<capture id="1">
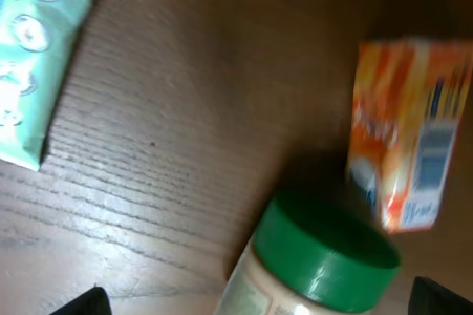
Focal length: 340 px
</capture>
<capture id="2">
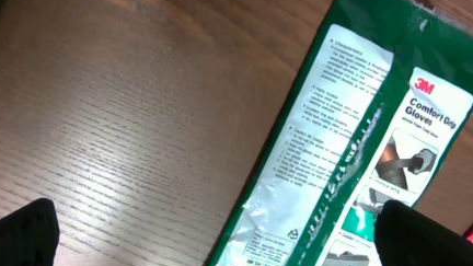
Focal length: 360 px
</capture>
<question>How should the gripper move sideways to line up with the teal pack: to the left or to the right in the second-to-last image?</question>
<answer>Left</answer>
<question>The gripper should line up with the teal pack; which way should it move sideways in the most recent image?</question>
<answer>Right</answer>
